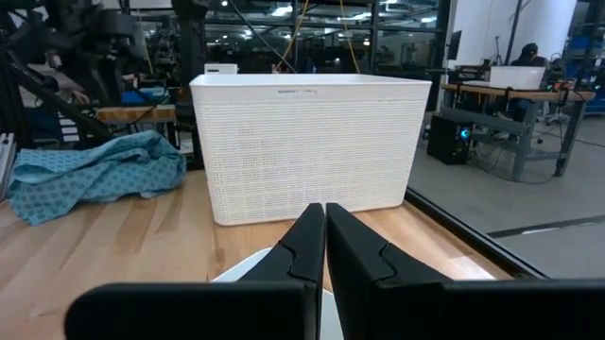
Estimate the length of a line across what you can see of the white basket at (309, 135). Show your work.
Actual span ≈ 33.4 cm
Opposite edges: (202, 149), (415, 146)
Span in the image = sqrt((415 - 202)^2 + (149 - 146)^2) = 213 px
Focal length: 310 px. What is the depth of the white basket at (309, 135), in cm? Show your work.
Depth = focal length * actual span / span in the image = 310 * 33.4 / 213 = 48.6 cm
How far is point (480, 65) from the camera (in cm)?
355.2
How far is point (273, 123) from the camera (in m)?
0.431
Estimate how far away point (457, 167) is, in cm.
348.9
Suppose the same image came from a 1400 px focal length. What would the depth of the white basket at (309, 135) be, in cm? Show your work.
Depth = focal length * actual span / span in the image = 1400 * 33.4 / 213 = 219.5 cm
